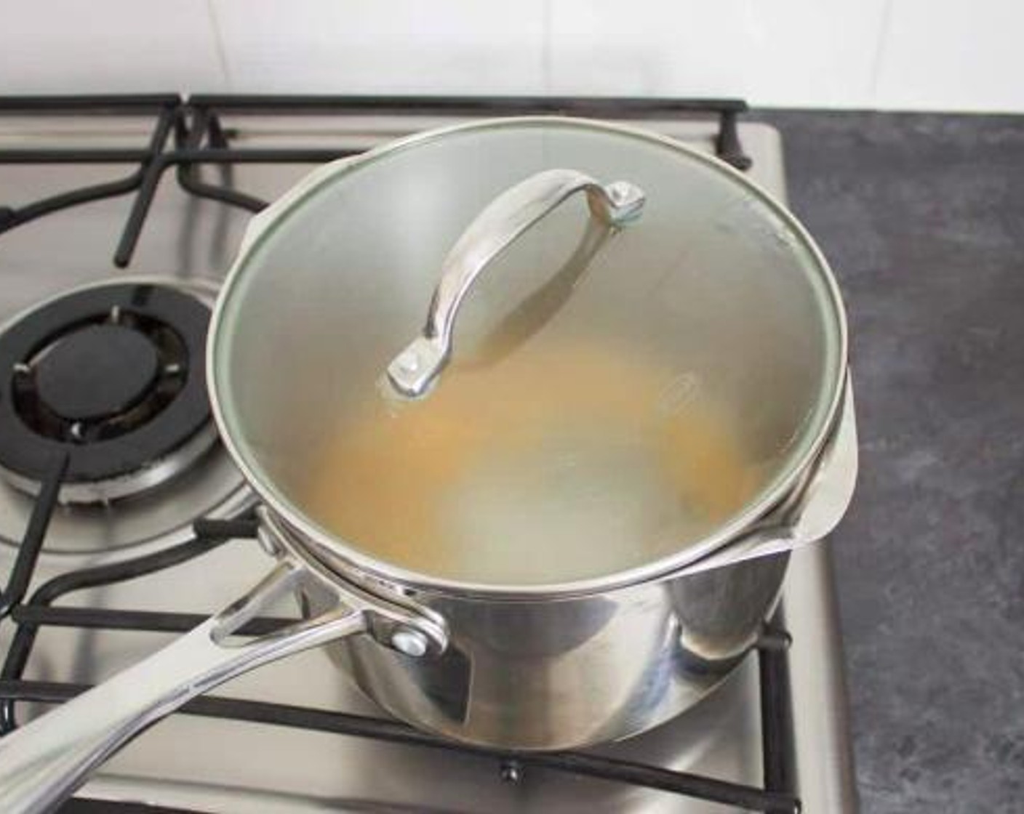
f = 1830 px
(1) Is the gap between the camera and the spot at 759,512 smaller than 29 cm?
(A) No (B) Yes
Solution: (A) No
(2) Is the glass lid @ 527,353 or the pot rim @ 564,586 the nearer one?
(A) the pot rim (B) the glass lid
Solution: (A) the pot rim
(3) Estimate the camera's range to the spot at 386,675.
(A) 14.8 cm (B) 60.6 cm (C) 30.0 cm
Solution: (B) 60.6 cm
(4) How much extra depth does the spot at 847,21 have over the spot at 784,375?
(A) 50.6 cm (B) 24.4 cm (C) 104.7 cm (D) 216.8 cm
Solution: (B) 24.4 cm
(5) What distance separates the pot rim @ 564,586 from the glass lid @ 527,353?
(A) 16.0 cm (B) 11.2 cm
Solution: (B) 11.2 cm
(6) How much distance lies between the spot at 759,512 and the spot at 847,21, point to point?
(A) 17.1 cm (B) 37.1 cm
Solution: (B) 37.1 cm
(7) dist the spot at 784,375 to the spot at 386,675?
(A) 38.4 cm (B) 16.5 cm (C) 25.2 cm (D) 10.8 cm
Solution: (B) 16.5 cm
